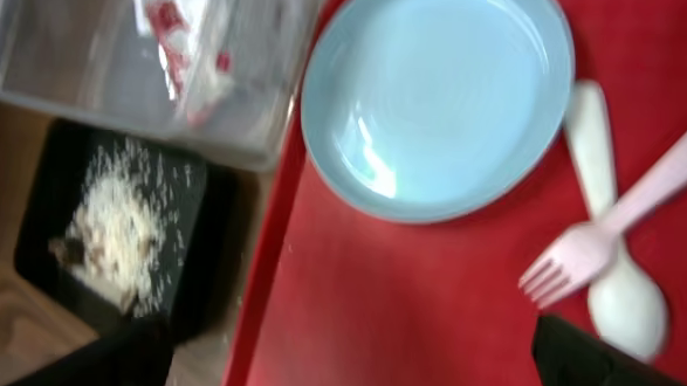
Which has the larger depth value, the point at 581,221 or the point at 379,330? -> point at 379,330
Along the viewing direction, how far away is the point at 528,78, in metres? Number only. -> 0.238
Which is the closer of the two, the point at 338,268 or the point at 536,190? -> point at 536,190
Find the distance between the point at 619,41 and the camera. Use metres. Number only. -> 0.220
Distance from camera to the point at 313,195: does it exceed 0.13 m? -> Yes
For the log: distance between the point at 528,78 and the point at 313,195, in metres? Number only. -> 0.175
